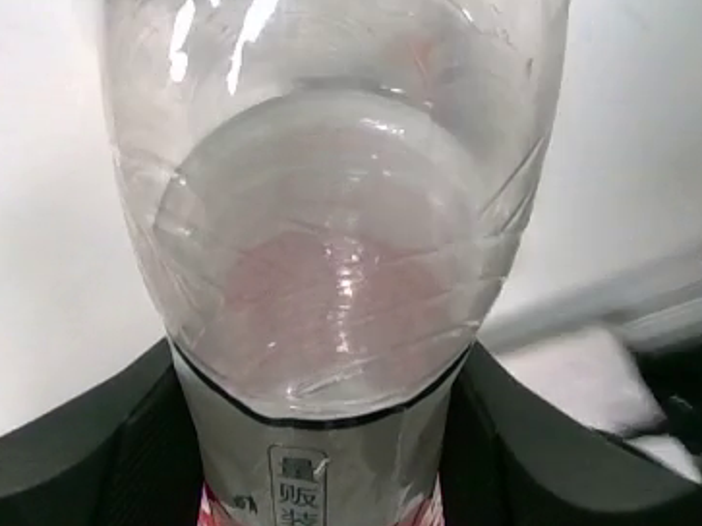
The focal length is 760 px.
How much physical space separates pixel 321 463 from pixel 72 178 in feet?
1.473

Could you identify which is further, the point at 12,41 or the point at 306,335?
the point at 12,41

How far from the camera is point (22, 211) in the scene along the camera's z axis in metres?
0.541

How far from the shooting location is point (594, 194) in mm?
356

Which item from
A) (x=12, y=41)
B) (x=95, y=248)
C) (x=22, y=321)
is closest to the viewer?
(x=12, y=41)

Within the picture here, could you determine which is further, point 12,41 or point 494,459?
point 12,41

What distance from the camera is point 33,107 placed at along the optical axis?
1.594 feet

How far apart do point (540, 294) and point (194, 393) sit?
1.014 feet

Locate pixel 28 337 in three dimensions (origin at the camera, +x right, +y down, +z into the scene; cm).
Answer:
(-26.0, 6.0, 61.3)

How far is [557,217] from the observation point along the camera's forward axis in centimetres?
36.9

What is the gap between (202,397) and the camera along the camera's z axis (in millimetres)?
107

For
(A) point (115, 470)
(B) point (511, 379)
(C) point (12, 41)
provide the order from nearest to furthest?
(A) point (115, 470), (B) point (511, 379), (C) point (12, 41)

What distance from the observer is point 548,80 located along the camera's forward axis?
331mm

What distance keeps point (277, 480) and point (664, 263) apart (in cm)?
30.1

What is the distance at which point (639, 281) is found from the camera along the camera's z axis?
36.8 cm

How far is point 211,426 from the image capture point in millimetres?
108

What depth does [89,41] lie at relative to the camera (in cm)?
44.0

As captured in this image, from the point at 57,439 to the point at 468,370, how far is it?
56 mm

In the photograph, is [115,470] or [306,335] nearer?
[115,470]

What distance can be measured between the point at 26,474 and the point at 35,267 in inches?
21.06

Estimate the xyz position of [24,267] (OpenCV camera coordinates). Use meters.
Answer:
(-0.246, 0.003, 0.571)

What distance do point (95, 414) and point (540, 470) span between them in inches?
2.08

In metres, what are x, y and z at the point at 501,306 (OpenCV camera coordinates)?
(0.081, 0.023, 0.408)
